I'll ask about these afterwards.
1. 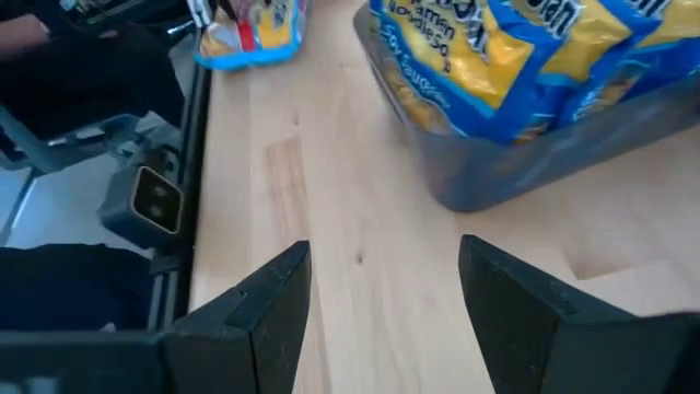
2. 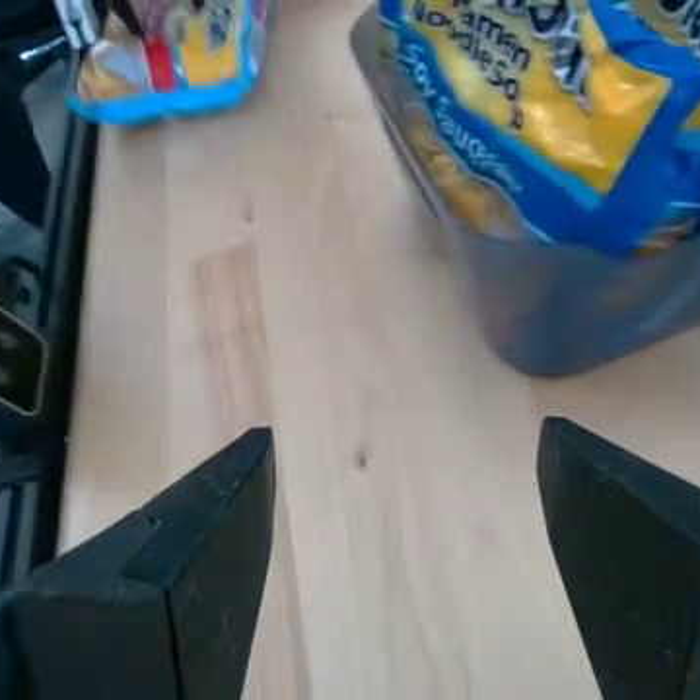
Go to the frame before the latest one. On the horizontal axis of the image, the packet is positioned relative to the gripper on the right.
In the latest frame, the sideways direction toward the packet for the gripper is right.
